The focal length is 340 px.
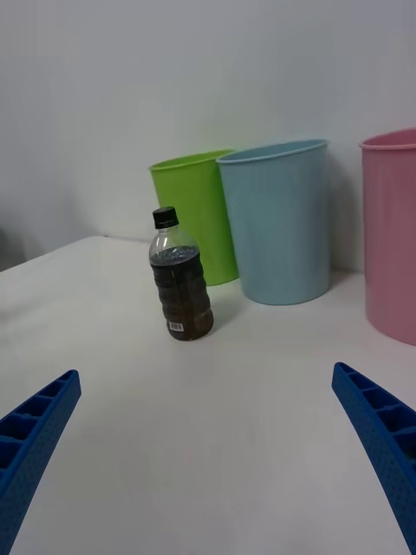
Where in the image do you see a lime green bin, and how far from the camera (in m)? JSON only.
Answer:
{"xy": [194, 212], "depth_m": 0.566}

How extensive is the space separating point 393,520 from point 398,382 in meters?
0.142

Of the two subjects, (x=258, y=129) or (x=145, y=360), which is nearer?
(x=145, y=360)

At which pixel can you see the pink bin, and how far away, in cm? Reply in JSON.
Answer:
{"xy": [392, 234], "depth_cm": 35.6}

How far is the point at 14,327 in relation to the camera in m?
0.634

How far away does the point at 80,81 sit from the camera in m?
0.850

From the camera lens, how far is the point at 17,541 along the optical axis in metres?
0.272

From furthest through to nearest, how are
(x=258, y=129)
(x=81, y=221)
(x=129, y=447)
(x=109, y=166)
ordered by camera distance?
(x=81, y=221), (x=109, y=166), (x=258, y=129), (x=129, y=447)

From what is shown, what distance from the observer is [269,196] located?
44.8 cm

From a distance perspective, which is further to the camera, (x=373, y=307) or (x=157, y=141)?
(x=157, y=141)

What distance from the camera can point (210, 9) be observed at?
21.64 inches

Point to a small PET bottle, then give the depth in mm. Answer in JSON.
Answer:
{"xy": [180, 280], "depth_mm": 442}

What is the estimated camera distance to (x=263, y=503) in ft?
0.861

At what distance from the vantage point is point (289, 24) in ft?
1.585

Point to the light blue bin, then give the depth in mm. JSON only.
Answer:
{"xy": [279, 221], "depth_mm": 463}

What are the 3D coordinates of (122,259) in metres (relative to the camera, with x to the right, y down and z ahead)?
(-0.209, -0.052, 0.871)

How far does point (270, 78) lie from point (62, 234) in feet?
3.391

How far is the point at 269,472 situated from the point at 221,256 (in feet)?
1.259

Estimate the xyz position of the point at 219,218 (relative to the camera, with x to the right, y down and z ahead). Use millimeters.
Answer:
(26, -105, 576)

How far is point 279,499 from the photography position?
0.263m

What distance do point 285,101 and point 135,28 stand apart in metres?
0.364
